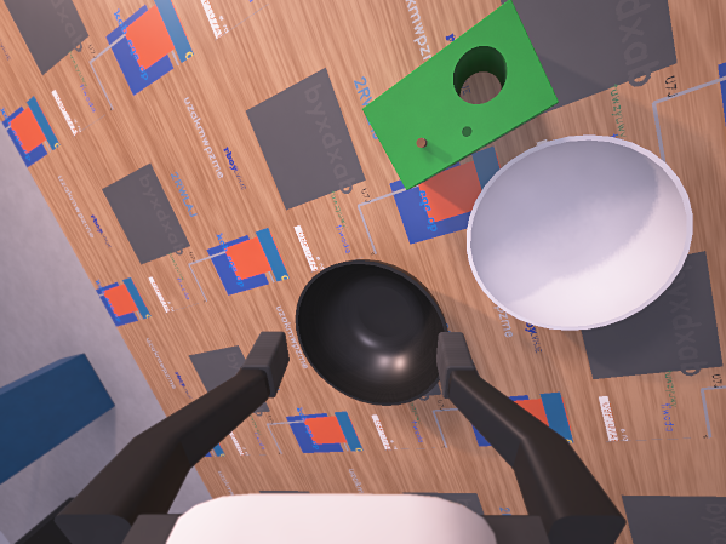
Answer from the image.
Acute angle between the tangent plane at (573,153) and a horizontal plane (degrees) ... 55
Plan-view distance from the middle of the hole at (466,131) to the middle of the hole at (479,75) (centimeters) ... 3.0
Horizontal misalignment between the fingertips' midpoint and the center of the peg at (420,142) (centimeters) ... 8.3
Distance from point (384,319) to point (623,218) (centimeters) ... 21.4
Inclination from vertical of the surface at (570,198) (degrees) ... 90
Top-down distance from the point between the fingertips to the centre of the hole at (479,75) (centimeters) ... 12.5
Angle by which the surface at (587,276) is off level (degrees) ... 32
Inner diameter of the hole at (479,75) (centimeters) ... 3.0
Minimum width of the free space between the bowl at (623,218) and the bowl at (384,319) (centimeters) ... 3.5
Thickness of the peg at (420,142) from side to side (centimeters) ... 0.6
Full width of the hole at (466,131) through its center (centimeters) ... 0.6
